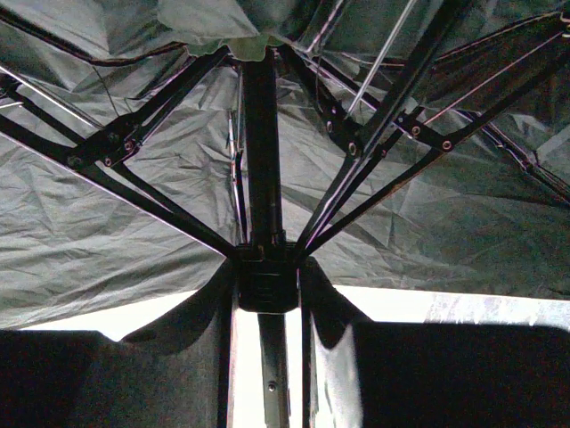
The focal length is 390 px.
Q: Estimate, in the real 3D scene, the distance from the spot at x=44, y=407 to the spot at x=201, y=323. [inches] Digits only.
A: 2.0
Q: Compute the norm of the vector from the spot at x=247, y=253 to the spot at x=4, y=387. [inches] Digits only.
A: 4.2
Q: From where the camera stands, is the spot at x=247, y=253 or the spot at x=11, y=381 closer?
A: spot at x=11, y=381
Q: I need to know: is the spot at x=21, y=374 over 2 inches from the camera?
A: No.
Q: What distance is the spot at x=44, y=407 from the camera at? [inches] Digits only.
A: 1.2
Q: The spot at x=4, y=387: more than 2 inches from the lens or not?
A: No.
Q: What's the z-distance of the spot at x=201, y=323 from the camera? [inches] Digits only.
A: 3.2
